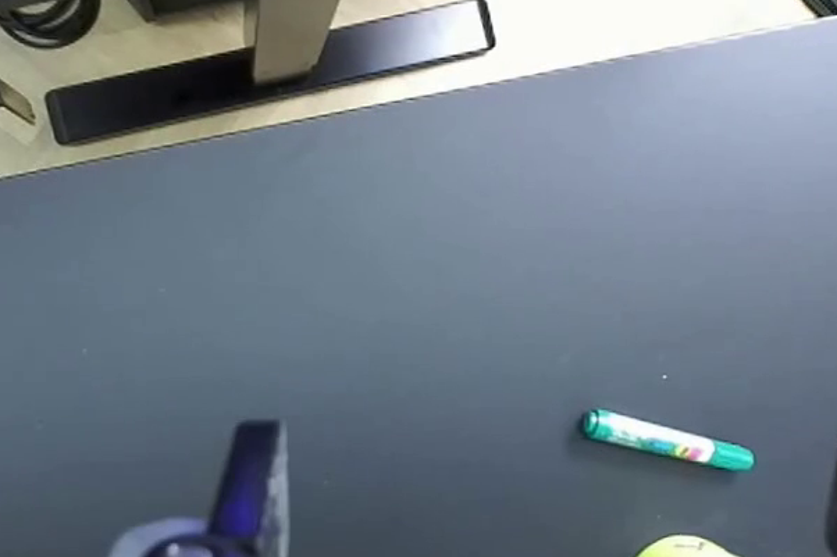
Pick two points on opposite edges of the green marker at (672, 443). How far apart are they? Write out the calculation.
Real size ≈ 12.2 cm
Edge pixels: (583, 421), (753, 463)
Size in the image = √((753 − 583)² + (463 − 421)²) = 175 px
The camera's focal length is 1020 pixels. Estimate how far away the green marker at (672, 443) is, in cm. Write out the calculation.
Distance = focal length × real size / size in the image = 1020 × 12.2 / 175 = 71.1 cm
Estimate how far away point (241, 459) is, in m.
0.142
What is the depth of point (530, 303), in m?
0.671
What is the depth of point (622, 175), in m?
0.673
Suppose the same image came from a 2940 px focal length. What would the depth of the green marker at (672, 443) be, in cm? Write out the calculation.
Distance = focal length × real size / size in the image = 2940 × 12.2 / 175 = 205.0 cm
